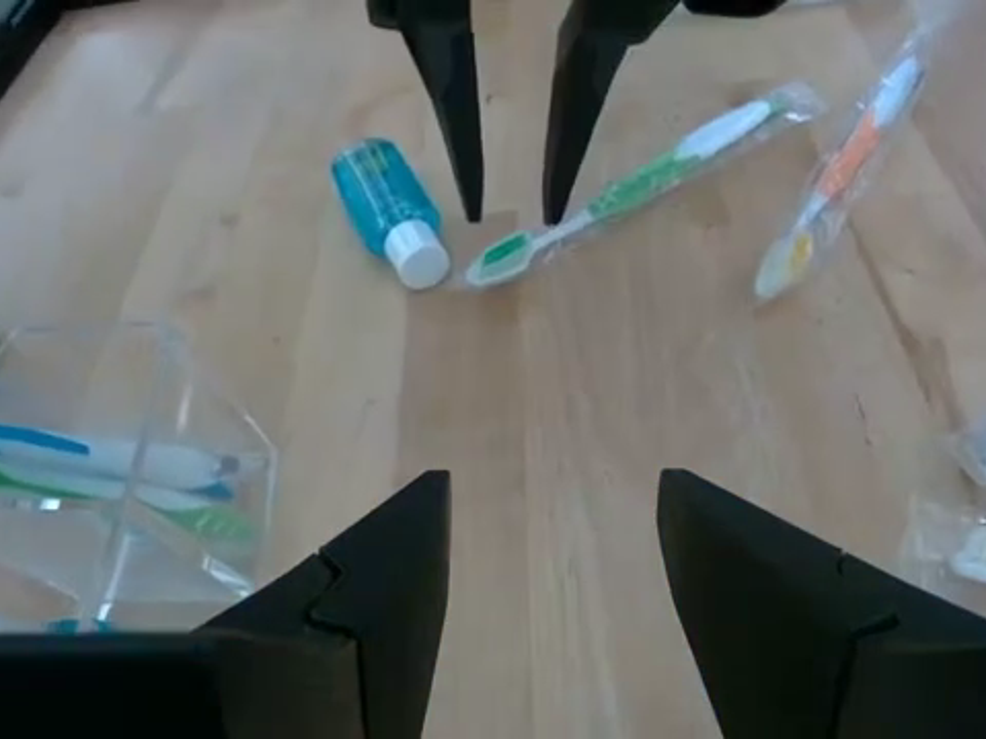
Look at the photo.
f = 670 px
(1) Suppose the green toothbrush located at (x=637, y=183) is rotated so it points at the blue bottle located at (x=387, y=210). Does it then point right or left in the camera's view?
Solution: left
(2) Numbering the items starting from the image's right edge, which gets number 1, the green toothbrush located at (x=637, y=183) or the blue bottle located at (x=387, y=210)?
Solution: the green toothbrush
